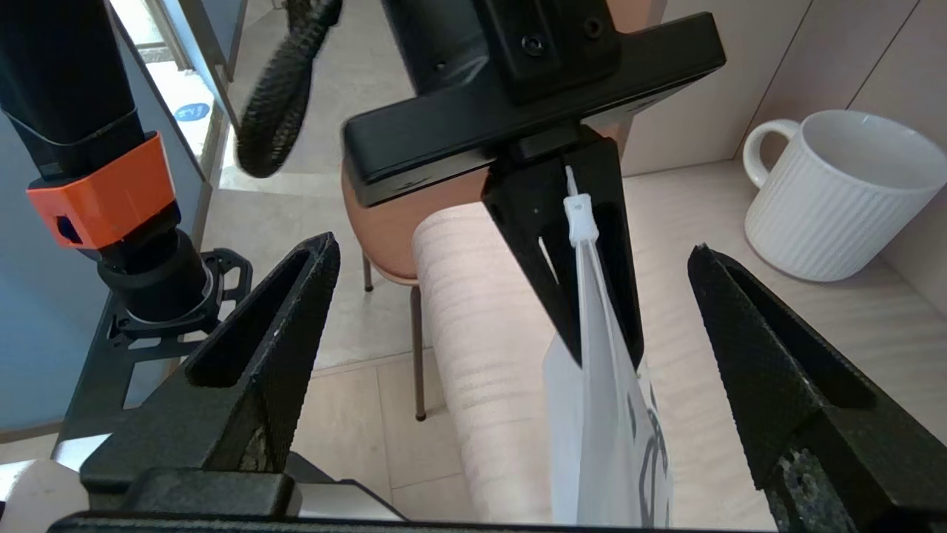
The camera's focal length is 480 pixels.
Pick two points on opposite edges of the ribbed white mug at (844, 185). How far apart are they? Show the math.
Real span ≈ 11.9 cm
Edges: (844, 109), (844, 278)
Span in pixels = 278 − 109 = 169 px
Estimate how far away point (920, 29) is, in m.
0.321
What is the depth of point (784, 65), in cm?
38.4
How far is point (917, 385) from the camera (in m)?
0.301
